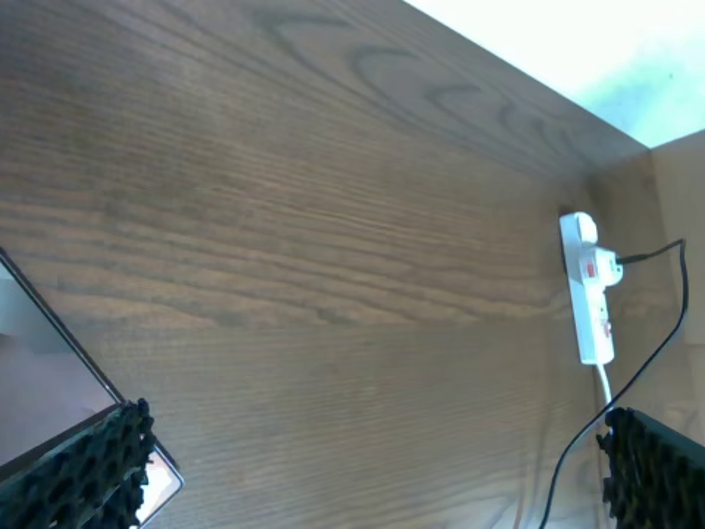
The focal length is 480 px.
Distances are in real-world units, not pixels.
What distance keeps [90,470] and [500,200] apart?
1.805 feet

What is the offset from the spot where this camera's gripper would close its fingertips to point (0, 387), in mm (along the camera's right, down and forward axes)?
(-177, 26, 149)

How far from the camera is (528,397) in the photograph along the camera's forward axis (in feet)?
1.747

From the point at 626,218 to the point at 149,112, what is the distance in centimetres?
80.1

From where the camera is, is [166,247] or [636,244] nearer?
[166,247]

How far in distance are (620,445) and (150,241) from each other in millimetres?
289

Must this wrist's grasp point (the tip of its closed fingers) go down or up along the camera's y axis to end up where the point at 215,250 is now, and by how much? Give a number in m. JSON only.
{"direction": "up", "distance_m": 0.043}

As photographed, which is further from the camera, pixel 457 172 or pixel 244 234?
pixel 457 172

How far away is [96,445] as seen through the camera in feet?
0.270

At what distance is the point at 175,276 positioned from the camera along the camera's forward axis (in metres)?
0.316

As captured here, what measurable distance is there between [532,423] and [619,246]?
1.349 ft

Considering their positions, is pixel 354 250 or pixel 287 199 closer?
pixel 287 199

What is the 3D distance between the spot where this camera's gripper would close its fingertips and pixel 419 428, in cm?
34.9

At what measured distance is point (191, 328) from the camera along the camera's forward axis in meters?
0.316

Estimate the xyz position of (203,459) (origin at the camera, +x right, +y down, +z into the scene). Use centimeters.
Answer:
(-9.2, 12.1, 30.4)

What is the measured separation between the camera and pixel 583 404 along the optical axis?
0.607m

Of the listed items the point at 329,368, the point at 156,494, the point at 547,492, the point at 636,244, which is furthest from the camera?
the point at 636,244

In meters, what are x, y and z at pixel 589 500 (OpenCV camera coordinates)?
(0.299, 0.297, 0.574)

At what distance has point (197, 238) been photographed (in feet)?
1.080

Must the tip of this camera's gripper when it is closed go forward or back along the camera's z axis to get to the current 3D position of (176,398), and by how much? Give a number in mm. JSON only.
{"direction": "forward", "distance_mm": 207}

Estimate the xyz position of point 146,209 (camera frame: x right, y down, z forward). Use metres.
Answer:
(-0.130, -0.035, 0.313)

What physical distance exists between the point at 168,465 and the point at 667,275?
96.4cm

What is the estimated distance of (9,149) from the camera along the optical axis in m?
0.274

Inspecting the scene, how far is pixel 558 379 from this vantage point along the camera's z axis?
1.902ft

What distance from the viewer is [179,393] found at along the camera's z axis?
0.304 metres

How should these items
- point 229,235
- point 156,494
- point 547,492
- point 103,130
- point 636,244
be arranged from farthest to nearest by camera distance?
point 636,244 → point 547,492 → point 229,235 → point 103,130 → point 156,494
